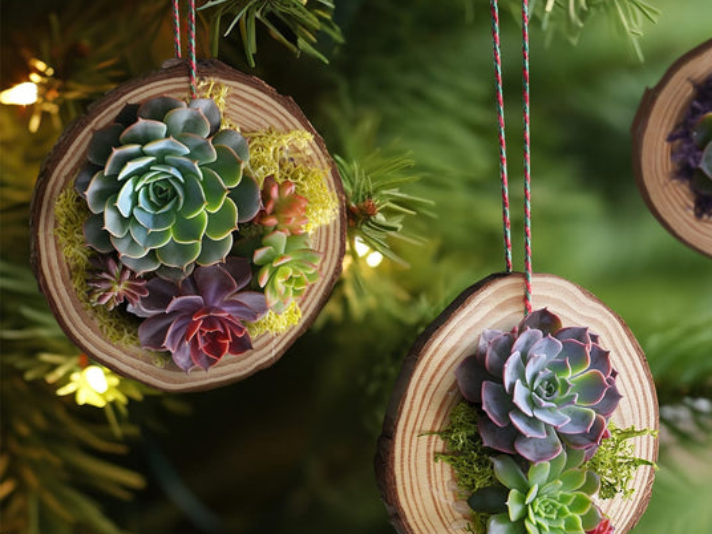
depth of the large wood slice ornament near (187, 227) (centimetres) = 42.0
camera depth of the round wood slice near (73, 156) (centimetres) = 42.1
depth of the tiny succulent rosette near (168, 186) (centimetres) = 41.9
direct distance the tiny succulent rosette near (168, 186)–the spot at (302, 146) (centimetres) = 4.1
the succulent arrangement near (190, 231) depth estimate (centimetres) = 42.0
range to the small wood slice ornament near (440, 393) (centimetres) = 43.1
the spot at (55, 496) compared to the spot at (551, 316), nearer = spot at (551, 316)
